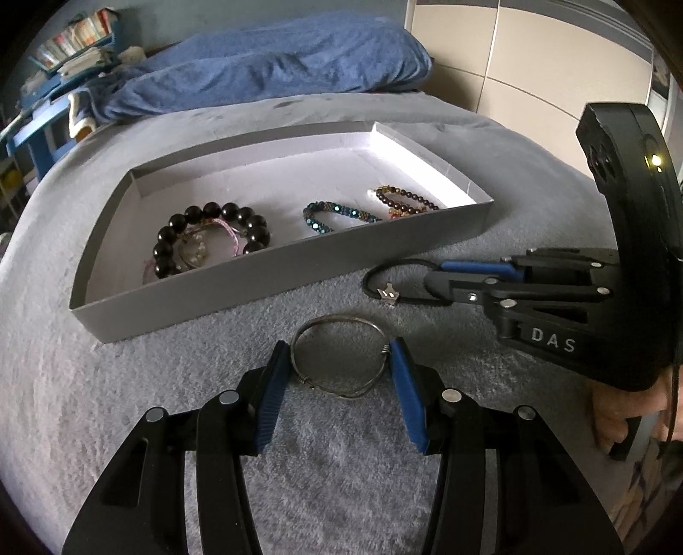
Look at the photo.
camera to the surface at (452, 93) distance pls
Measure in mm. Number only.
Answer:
1229
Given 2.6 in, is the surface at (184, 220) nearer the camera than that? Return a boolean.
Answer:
false
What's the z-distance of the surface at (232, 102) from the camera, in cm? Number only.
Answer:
66.1
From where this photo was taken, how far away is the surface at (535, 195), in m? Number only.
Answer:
0.278
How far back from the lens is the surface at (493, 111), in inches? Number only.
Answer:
40.9
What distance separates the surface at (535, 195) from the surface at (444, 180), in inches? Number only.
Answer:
7.3
